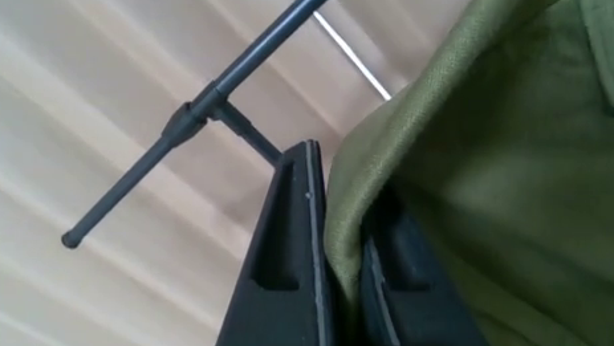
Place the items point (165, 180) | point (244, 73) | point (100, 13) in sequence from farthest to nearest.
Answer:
point (165, 180) > point (100, 13) > point (244, 73)

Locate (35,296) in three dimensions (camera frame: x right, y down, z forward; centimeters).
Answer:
(-63.8, 28.9, 98.5)

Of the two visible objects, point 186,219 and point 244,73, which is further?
point 186,219

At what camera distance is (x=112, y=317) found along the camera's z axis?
1.036 meters

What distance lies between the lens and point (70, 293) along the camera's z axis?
988 mm

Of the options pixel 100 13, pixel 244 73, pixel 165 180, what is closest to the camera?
pixel 244 73

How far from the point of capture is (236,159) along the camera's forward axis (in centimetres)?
81.8

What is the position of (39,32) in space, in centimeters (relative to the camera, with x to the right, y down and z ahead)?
(-42.2, -22.2, 66.7)

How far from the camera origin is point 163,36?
0.686m

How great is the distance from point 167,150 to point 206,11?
0.298 meters

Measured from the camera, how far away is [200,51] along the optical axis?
704 mm

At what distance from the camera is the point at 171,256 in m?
0.945

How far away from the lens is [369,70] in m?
0.732

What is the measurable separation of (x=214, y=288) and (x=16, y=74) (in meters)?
0.588

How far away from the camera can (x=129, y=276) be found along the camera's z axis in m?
0.971

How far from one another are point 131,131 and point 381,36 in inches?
18.15

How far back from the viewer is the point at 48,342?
1.068 meters

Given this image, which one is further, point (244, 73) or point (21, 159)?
point (21, 159)

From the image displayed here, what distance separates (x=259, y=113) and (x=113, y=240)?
439mm

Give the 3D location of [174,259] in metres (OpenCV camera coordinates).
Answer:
(-0.296, 0.191, 0.950)

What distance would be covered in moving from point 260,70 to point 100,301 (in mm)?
685

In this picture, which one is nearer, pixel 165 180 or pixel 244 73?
pixel 244 73

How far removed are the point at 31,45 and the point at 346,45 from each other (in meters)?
0.504
